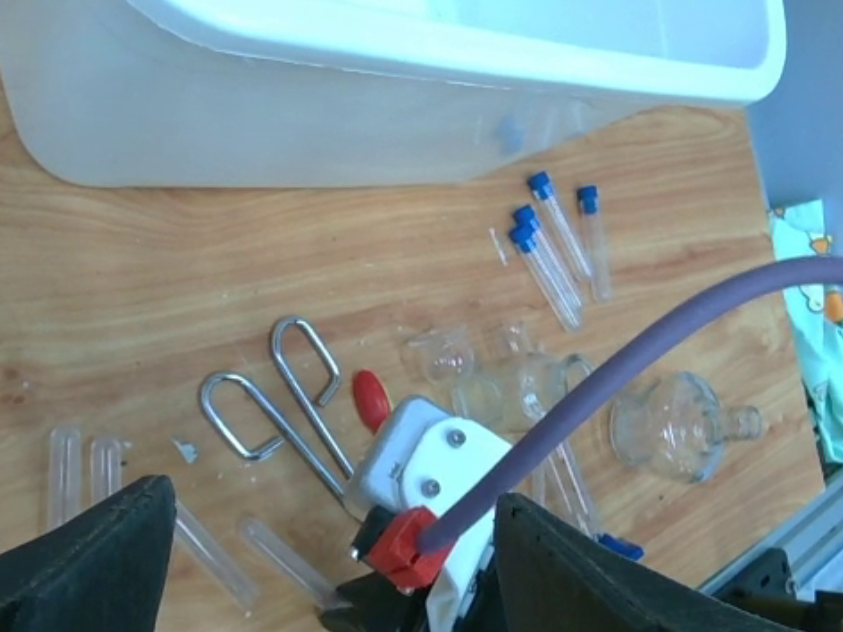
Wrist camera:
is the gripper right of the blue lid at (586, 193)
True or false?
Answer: false
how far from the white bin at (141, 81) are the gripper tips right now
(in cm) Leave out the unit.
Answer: 15.1
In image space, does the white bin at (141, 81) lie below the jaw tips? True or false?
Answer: false
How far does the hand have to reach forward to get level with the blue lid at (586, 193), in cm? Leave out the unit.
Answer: 36.7
